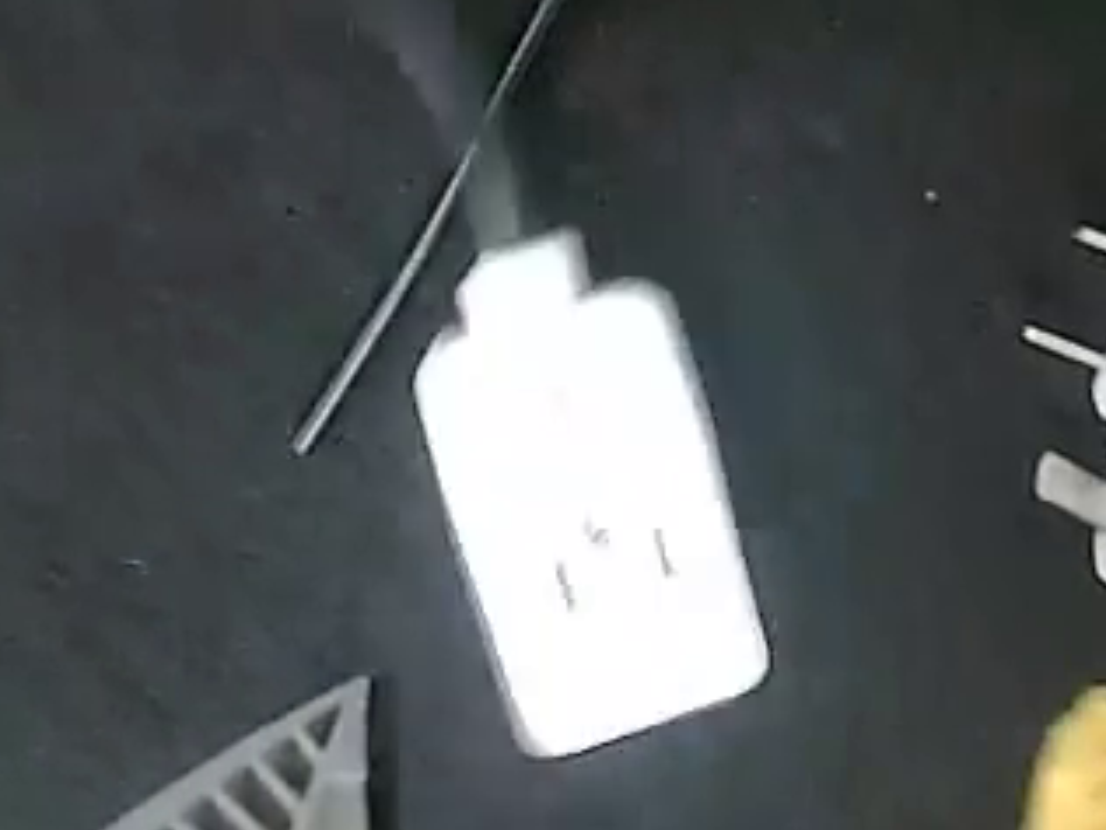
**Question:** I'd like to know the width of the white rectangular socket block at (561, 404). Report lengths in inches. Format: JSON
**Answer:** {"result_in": 1.3}

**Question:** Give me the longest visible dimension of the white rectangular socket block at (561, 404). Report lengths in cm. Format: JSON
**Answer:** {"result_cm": 6.0}

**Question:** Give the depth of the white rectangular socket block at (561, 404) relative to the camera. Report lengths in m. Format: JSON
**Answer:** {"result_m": 0.186}

